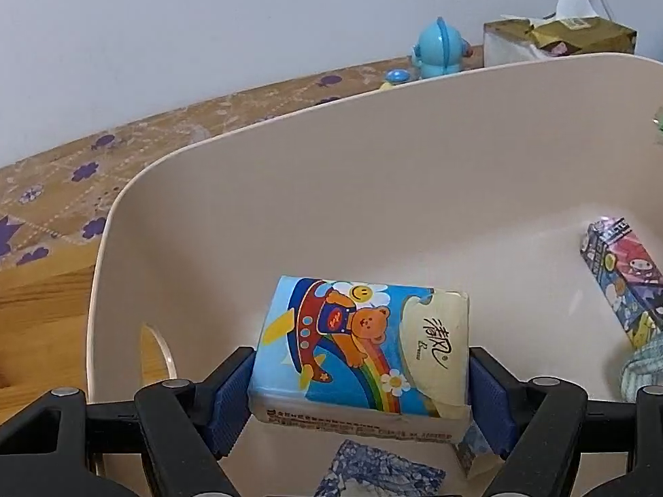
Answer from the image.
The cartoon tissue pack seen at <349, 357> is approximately 60 millimetres in width.
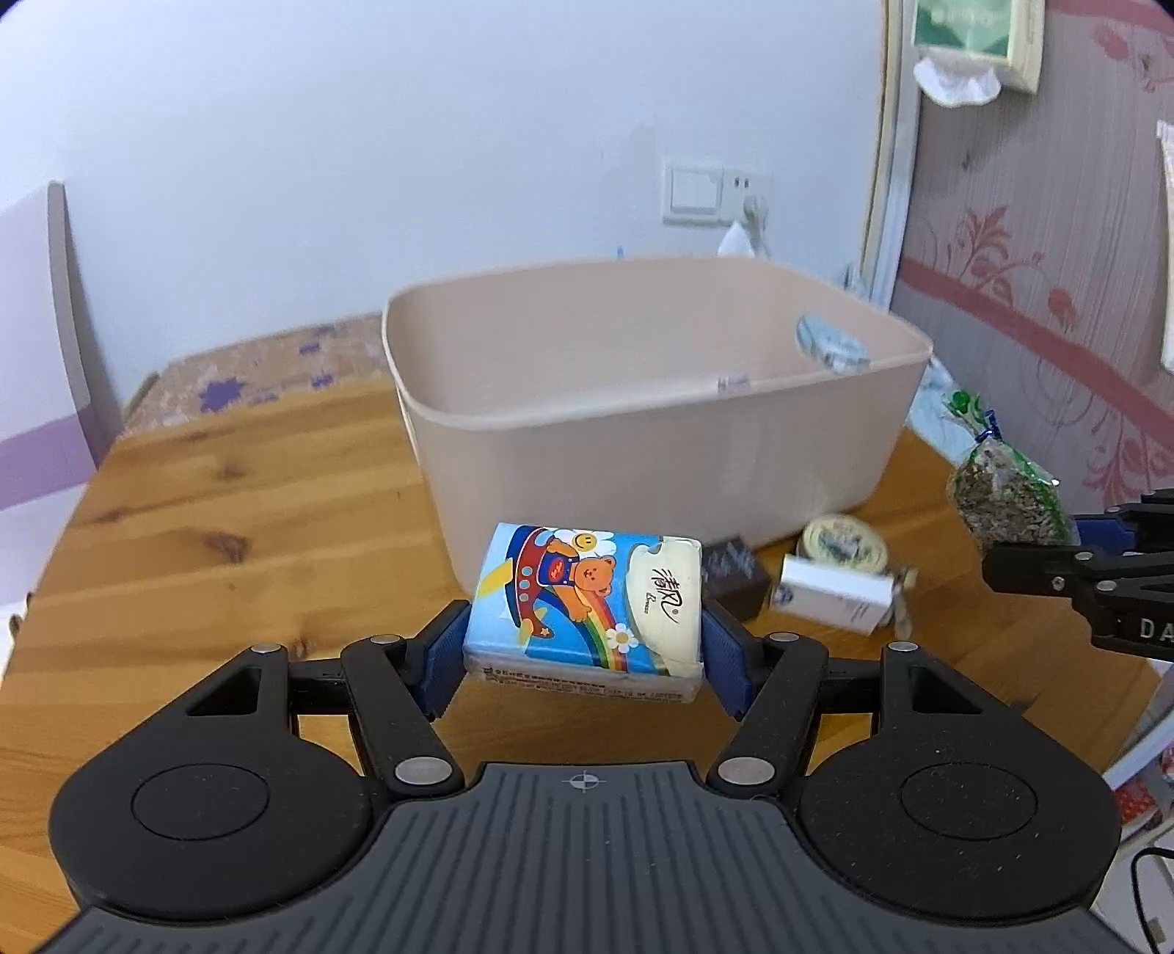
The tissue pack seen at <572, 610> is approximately 59 millimetres in width.
